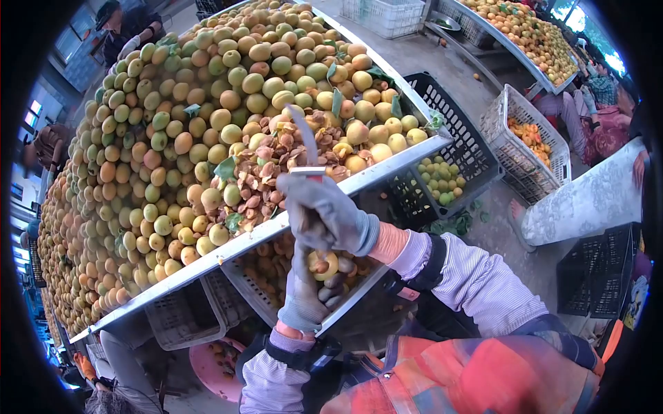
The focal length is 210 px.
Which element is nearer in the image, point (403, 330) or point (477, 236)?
point (403, 330)

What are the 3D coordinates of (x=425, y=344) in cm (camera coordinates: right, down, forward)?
(16.4, 25.2, 30.3)

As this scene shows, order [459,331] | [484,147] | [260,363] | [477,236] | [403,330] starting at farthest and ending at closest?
1. [477,236]
2. [484,147]
3. [403,330]
4. [459,331]
5. [260,363]

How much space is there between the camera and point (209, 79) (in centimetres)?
34.7

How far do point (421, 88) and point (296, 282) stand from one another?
80.6 cm

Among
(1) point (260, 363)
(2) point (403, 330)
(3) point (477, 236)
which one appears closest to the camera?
(1) point (260, 363)

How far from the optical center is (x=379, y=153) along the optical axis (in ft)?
1.200

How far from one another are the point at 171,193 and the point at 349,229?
412 mm

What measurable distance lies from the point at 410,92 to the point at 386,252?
33.0 centimetres

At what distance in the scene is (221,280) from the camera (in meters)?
0.606

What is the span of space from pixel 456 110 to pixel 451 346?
72.3cm

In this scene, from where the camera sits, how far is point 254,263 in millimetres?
568

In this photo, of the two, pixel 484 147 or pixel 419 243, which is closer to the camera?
pixel 419 243

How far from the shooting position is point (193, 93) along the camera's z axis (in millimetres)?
317

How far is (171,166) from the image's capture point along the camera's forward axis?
347 millimetres

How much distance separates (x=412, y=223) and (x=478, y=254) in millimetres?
552

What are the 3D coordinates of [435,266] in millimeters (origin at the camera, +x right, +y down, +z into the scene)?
(124, 74, 235)

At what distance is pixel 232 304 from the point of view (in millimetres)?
573

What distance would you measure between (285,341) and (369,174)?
0.280 meters

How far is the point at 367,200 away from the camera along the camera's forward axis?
2.677ft

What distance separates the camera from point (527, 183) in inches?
30.50

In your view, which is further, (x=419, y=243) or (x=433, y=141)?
(x=433, y=141)

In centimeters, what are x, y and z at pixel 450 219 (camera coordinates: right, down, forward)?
(48.4, 5.1, 79.9)
